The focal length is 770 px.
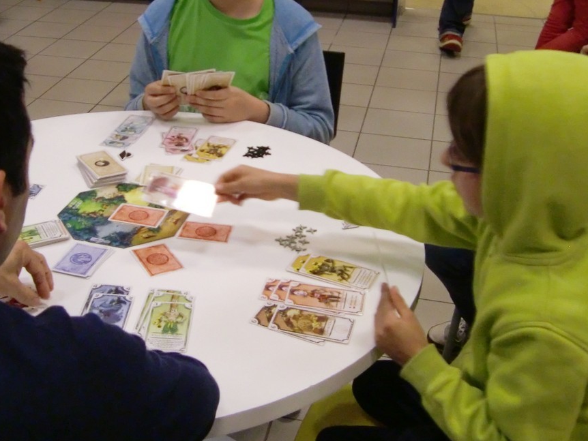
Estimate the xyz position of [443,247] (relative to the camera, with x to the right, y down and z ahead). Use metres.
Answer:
(0.36, 0.06, 1.98)

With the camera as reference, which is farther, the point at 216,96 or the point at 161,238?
the point at 216,96

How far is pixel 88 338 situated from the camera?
2.76ft

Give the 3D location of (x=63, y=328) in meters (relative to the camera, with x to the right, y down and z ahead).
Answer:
(-0.25, 0.12, 0.83)

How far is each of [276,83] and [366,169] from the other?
0.49 metres

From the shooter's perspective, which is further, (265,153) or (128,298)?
(265,153)

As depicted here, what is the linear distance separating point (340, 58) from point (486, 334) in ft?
4.29

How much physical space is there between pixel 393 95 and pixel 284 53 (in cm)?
236

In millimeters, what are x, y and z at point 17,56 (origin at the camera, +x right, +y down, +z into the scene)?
(-340, -202, 911)

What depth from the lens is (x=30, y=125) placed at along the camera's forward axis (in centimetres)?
91

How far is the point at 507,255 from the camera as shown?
1186 millimetres

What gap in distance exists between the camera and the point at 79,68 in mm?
4556

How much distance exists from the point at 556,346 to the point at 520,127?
30cm

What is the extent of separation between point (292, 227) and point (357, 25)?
4.27m

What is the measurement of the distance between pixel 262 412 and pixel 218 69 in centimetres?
125

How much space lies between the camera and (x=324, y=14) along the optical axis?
229 inches

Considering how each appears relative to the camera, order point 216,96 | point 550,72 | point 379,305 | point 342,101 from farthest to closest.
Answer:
point 342,101, point 216,96, point 379,305, point 550,72

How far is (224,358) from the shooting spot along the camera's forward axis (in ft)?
3.93

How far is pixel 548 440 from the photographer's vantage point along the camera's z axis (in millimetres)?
1141

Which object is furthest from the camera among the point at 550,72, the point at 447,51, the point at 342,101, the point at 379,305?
the point at 447,51

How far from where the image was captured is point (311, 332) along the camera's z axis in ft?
4.17

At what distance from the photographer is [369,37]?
210 inches

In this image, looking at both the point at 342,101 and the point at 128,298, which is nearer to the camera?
the point at 128,298
